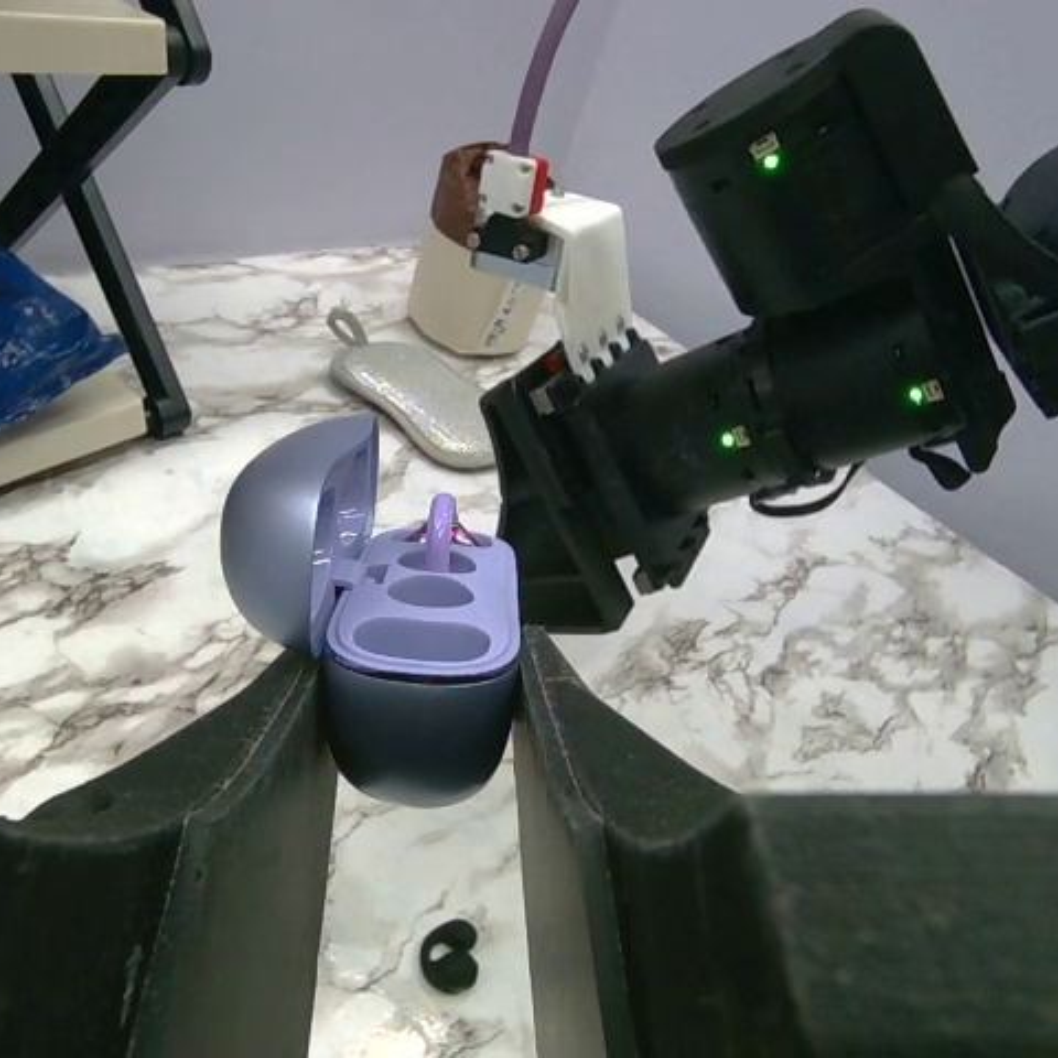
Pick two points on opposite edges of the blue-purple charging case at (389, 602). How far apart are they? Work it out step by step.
True size ~ 5.6 cm
Endpoints: (285, 437), (495, 770)
Size in pixels = sqrt((495 - 285)**2 + (770 - 437)**2) = 394 px
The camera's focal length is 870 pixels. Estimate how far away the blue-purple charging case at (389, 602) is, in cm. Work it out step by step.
Depth = focal length * true size / size in pixels = 870 * 5.6 / 394 = 12.4 cm
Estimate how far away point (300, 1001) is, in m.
0.109
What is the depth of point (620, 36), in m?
0.846
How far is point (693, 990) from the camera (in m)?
0.045
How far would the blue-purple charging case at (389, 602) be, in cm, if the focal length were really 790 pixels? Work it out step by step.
Depth = focal length * true size / size in pixels = 790 * 5.6 / 394 = 11.2 cm
